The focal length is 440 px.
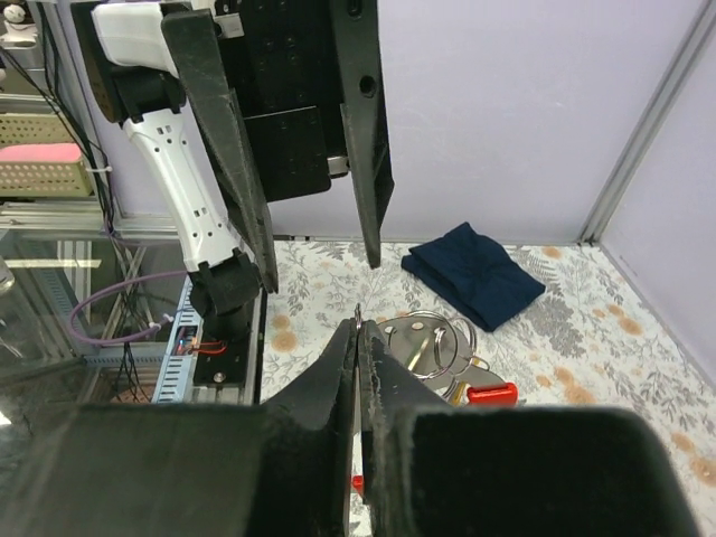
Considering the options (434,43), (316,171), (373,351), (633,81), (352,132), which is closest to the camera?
(373,351)

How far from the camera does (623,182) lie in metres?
0.900

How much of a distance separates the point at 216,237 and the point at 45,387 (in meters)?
0.307

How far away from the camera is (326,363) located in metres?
0.103

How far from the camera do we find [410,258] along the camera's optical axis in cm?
82.9

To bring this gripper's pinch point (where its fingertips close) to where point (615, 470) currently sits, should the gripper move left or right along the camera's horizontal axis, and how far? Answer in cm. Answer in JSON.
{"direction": "right", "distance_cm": 1.9}

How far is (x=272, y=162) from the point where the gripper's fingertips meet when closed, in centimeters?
12.0

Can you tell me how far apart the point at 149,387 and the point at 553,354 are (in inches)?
24.07

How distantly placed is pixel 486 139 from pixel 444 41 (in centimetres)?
20.0

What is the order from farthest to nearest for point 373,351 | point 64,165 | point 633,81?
point 64,165
point 633,81
point 373,351

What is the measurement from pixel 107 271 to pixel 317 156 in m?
0.667

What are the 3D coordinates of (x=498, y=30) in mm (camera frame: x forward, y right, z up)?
(706, 222, 395)

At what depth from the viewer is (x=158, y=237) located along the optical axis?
0.838 metres

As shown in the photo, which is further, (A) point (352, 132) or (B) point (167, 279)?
(B) point (167, 279)

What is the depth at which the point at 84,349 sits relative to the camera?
2.053 ft

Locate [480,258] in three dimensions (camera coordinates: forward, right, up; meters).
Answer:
(0.805, 0.218, 0.027)

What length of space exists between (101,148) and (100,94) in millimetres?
312

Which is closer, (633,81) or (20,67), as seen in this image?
(20,67)

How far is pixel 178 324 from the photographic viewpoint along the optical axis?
672mm

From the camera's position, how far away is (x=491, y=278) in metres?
0.778

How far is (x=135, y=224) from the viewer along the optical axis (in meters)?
0.842

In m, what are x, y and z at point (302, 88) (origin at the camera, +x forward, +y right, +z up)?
(0.209, -0.028, 0.089)

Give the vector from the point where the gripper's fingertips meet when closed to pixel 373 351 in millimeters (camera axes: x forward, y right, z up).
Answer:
(-37, 4, -1)

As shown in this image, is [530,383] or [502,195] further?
[502,195]

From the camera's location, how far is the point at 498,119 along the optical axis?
31.79 inches

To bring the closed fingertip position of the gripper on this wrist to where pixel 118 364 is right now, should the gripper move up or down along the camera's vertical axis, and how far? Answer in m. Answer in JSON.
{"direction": "down", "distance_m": 0.110}

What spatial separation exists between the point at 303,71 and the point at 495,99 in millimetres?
671
